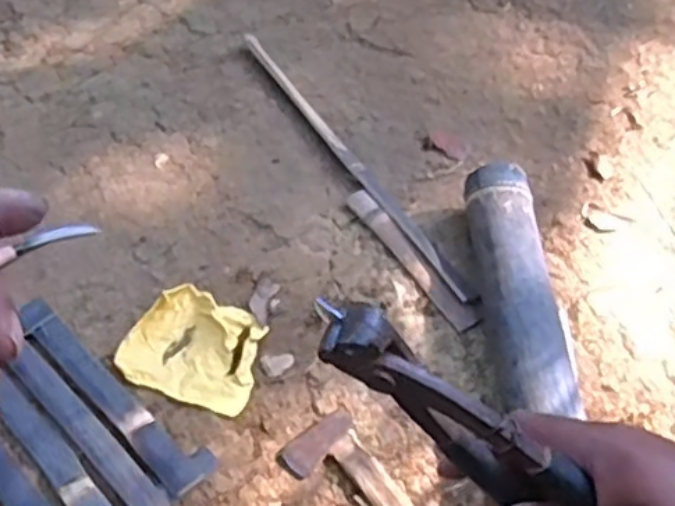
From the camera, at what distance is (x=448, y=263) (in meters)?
1.103

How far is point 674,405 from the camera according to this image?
0.962 meters

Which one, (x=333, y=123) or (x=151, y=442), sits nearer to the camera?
(x=151, y=442)

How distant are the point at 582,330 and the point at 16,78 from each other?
1.039m

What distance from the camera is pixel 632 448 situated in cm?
32.6

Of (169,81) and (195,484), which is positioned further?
(169,81)

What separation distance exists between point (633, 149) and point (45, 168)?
935 mm

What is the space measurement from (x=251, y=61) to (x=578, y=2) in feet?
2.206

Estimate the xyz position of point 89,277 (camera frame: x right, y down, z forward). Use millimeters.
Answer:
(-343, 34, 1093)

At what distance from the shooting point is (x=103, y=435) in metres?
0.930

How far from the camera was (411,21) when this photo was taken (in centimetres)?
147.8

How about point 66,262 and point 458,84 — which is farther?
point 458,84

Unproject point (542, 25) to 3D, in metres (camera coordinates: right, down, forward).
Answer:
(0.391, -0.434, 1.493)

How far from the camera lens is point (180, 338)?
102.7cm

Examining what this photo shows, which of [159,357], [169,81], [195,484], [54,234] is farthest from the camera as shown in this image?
[169,81]

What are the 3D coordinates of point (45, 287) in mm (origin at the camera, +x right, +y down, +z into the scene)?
(-398, 47, 1077)

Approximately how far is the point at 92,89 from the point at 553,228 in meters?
0.805

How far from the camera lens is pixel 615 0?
5.105 feet

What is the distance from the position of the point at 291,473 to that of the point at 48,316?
0.393 m

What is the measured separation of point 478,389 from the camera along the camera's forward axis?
3.224 ft

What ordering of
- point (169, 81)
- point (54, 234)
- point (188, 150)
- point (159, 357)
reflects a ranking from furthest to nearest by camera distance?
point (169, 81)
point (188, 150)
point (54, 234)
point (159, 357)

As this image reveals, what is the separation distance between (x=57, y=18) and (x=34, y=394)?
0.859 metres

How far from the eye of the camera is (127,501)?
0.877 m
